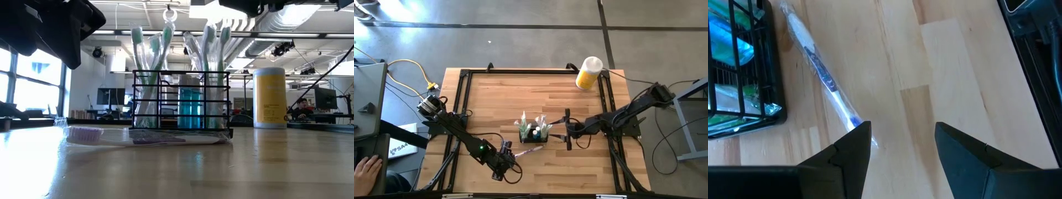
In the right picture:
(1) Find the distance between the wrapped toothbrush located at [821, 78] and the camera. Measure in millimetres.
Solution: around 197 mm
(2) In this picture, how far from the camera is the spot at [1023, 142]? Measure in millimetres.
Solution: around 180 mm
(3) need distance the wrapped toothbrush located at [821, 78] to the spot at [908, 56]
Measure in millimetres.
Solution: around 100 mm
(4) Please verify whether the lens is less than 400 mm from the spot at [1034, 59]. Answer yes or no.
Solution: yes
